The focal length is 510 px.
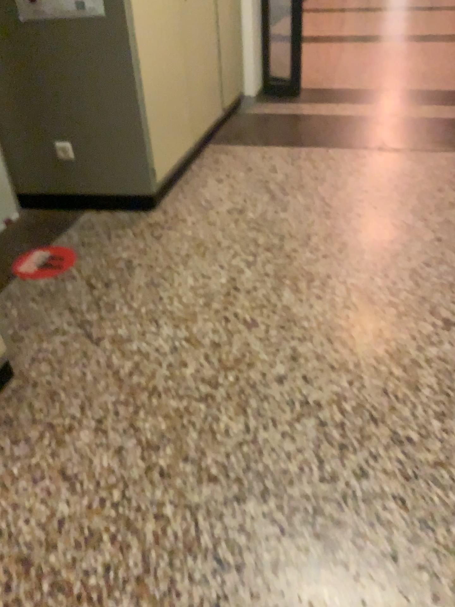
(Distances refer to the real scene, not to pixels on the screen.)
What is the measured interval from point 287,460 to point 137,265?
49.9 inches

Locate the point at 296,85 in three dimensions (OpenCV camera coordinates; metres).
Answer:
(0.64, -1.93, 4.66)

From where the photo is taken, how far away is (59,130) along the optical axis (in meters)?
2.67

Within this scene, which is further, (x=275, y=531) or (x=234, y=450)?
(x=234, y=450)

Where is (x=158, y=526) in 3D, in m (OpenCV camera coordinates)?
(-0.18, 0.60, 1.35)

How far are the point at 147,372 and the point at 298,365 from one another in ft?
1.77

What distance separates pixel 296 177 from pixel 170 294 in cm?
137

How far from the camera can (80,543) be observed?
1320mm

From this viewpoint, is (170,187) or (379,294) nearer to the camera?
(379,294)

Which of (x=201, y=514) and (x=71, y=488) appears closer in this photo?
(x=201, y=514)

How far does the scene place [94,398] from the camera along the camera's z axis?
1735 mm

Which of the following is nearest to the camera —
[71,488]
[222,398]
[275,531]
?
[275,531]

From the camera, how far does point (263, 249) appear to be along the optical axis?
97.8 inches

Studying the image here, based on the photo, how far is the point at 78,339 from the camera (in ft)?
6.55

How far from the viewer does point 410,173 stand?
313 cm

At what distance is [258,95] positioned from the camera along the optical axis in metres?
4.53

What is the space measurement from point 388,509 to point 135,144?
6.81 feet

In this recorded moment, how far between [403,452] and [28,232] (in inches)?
86.8

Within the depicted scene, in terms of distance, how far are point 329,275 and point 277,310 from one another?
35cm

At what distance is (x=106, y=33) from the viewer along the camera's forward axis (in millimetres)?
2355

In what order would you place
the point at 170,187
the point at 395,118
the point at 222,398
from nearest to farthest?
the point at 222,398
the point at 170,187
the point at 395,118

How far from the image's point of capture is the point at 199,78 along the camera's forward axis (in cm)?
323

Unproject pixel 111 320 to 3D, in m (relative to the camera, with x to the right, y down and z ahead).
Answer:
(-0.47, 0.09, 2.08)
